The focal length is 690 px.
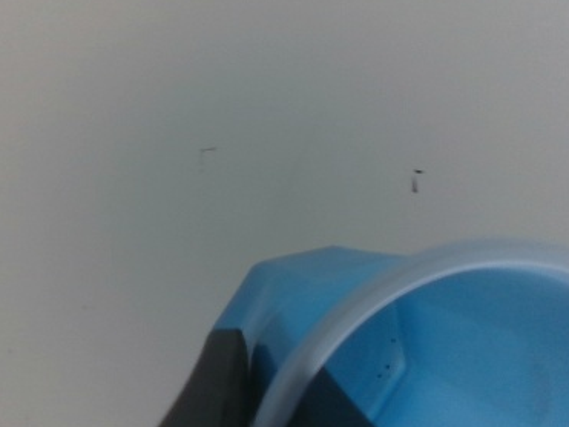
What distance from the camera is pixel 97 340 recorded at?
1.104 ft

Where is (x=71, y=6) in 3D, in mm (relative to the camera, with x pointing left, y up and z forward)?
(114, 111, 366)

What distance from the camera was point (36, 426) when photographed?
0.325 m

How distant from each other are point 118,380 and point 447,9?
275 millimetres

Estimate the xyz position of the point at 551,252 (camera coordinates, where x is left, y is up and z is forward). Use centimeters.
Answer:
(-14.3, -2.1, 38.3)

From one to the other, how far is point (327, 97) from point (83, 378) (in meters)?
0.194

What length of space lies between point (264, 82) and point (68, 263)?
14.1cm

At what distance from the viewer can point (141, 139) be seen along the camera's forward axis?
35.9cm

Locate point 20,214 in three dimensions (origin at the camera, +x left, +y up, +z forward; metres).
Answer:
(0.132, 0.000, 0.342)

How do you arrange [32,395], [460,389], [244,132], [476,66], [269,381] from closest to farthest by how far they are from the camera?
1. [269,381]
2. [460,389]
3. [32,395]
4. [244,132]
5. [476,66]

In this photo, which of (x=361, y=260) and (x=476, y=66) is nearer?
(x=361, y=260)

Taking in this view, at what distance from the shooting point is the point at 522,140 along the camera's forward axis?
0.401 m

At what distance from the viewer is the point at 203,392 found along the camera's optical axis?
0.303 feet

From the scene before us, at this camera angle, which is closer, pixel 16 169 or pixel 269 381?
pixel 269 381

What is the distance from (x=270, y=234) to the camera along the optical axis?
1.185 ft

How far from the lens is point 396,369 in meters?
0.171

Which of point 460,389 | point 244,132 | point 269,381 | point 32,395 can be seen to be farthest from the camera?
point 244,132

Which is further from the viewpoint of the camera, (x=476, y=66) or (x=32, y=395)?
(x=476, y=66)

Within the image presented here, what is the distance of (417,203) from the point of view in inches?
14.93

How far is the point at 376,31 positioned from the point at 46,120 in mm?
188

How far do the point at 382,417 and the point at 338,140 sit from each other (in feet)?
0.748

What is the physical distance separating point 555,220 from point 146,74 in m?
0.238

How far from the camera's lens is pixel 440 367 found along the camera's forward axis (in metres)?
0.169
